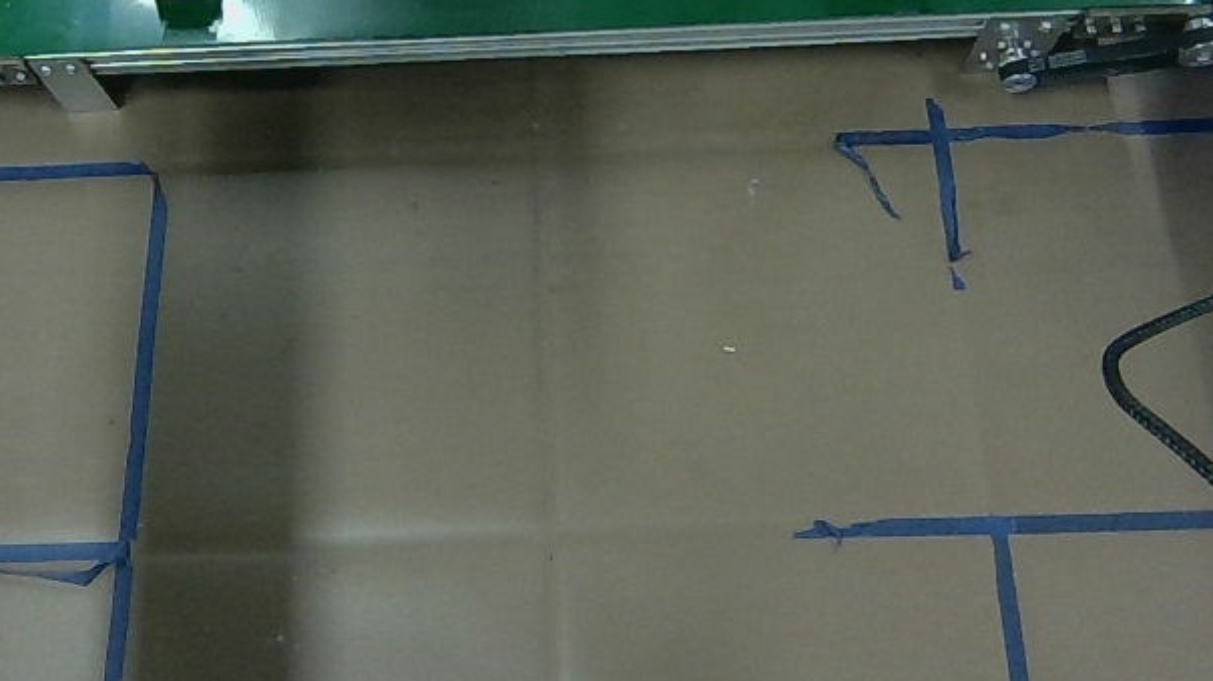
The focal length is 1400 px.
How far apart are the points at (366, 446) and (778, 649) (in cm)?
25.4
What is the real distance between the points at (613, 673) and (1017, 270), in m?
0.334
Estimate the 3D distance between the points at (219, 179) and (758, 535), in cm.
39.3
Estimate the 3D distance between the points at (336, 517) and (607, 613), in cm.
16.2
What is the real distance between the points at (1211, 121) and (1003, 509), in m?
0.285
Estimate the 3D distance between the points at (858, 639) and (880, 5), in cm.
36.2
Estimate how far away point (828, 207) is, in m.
0.862
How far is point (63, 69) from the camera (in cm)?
87.0
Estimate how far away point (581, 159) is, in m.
0.879
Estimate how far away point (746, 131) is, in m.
0.883
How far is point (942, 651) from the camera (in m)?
0.751
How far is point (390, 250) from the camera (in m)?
0.863
